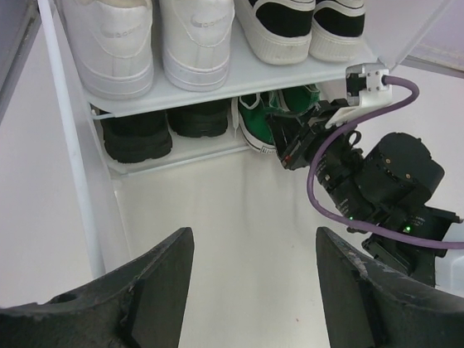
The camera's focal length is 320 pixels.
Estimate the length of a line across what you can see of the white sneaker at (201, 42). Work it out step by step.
Physical size: about 6.8 cm
Edge pixels: (163, 42), (229, 42)
Size in pixels = 229 - 163 = 66 px
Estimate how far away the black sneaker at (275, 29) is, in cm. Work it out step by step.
Physical size: about 8.2 cm
Edge pixels: (244, 29), (310, 29)
Size in pixels = 310 - 244 = 66 px
Distance = focal length * physical size / size in pixels = 320 * 8.2 / 66 = 39.8 cm
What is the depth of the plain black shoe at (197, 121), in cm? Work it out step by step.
Physical size: about 8.7 cm
Edge pixels: (170, 126), (227, 116)
Size in pixels = sqrt((227 - 170)^2 + (126 - 116)^2) = 58 px
Distance = focal length * physical size / size in pixels = 320 * 8.7 / 58 = 48.0 cm
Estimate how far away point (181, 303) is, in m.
0.125
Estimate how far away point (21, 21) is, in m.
0.554
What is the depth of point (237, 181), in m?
0.507
